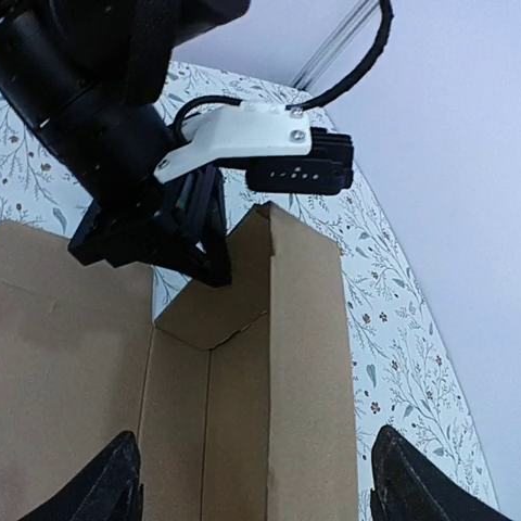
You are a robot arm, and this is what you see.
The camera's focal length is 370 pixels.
How far is it from the fingertips to the cardboard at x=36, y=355? A rough figure will do. -> approximately 25 centimeters
